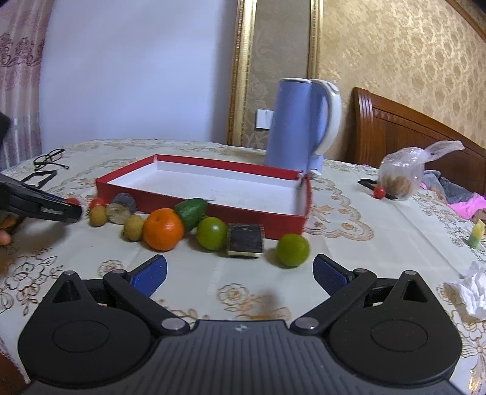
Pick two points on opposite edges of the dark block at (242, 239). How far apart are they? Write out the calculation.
Real span ≈ 3.5 cm
Edge pixels: (226, 239), (263, 241)
Apparent span = √((263 − 226)² + (241 − 239)²) = 37 px
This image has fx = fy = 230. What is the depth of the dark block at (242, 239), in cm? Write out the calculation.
Distance = focal length × real span / apparent span = 230 × 3.5 / 37 = 21.8 cm
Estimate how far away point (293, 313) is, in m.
0.159
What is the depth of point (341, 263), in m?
0.222
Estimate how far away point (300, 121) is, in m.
0.467
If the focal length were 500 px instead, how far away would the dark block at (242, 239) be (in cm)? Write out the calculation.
Distance = focal length × real span / apparent span = 500 × 3.5 / 37 = 47.3 cm
